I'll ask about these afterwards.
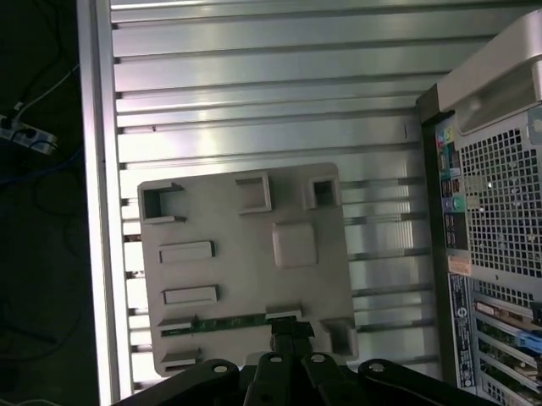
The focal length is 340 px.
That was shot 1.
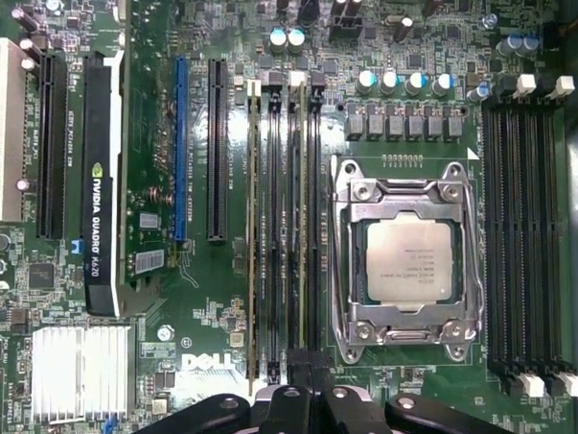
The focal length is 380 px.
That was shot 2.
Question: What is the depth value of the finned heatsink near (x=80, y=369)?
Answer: The camera is separated from the finned heatsink near (x=80, y=369) by 17.3 cm.

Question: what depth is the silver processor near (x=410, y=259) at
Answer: The distance between the camera and the silver processor near (x=410, y=259) comes out to 18.9 cm.

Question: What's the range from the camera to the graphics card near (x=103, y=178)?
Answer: From the look of it, the graphics card near (x=103, y=178) is 12.1 cm from the camera.

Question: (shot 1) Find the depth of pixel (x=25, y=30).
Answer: From where the picture was taken, pixel (x=25, y=30) is about 120.6 cm away.

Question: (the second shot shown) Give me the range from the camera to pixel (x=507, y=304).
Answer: From where the picture was taken, pixel (x=507, y=304) is about 19.7 cm away.

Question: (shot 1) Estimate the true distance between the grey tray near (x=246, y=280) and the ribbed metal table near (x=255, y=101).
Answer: In the real scene, the grey tray near (x=246, y=280) and the ribbed metal table near (x=255, y=101) are separated by 19.7 cm, point to point.

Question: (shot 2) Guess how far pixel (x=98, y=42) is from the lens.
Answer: The estimated depth of pixel (x=98, y=42) from the camera is 19.2 cm.

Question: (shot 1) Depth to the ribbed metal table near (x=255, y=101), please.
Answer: The range from the camera to the ribbed metal table near (x=255, y=101) is 37.4 cm.

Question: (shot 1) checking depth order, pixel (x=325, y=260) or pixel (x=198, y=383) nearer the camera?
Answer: Between pixel (x=198, y=383) and pixel (x=325, y=260), the nearer to the camera turns out to be pixel (x=198, y=383).

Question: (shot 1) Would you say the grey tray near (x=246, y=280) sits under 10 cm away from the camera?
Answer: No.

